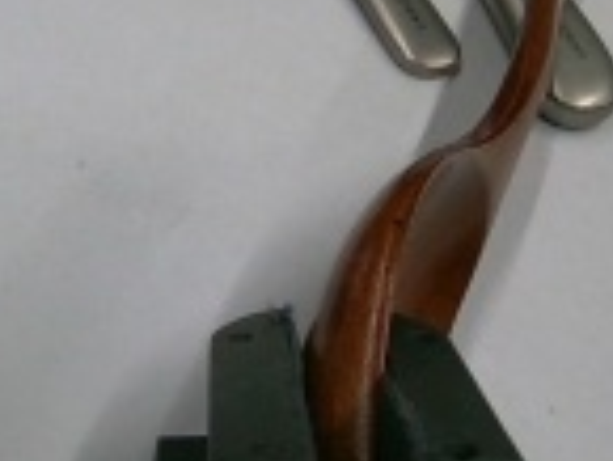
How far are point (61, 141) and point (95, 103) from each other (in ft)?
0.03

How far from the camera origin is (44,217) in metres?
0.14

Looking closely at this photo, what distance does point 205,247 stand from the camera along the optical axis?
14.1 centimetres

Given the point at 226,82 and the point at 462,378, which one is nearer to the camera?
the point at 462,378

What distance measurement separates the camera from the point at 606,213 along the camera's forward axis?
0.16 meters

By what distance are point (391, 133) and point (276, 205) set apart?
27mm

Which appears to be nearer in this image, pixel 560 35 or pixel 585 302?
pixel 585 302

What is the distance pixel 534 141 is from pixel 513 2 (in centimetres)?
3.2

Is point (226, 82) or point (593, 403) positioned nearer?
point (593, 403)

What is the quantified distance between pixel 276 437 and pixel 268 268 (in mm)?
63

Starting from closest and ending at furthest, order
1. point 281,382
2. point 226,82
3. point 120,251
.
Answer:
point 281,382, point 120,251, point 226,82

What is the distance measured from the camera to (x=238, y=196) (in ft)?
0.49

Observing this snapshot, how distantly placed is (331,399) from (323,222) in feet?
0.20

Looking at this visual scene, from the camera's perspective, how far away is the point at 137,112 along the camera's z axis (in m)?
0.15

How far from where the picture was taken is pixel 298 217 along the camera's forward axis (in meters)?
0.15

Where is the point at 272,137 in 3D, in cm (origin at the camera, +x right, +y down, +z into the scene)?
(-0.6, -1.5, 15.8)

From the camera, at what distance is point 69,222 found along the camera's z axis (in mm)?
139

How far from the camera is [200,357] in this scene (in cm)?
13.0

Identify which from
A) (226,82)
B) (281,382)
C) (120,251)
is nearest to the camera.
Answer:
(281,382)

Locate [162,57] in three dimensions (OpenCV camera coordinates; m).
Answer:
(-0.025, -0.030, 0.164)

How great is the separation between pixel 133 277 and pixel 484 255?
0.06m

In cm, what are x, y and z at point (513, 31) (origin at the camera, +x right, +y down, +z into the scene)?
(3.8, -3.7, 18.1)

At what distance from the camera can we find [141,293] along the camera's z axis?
13.4cm
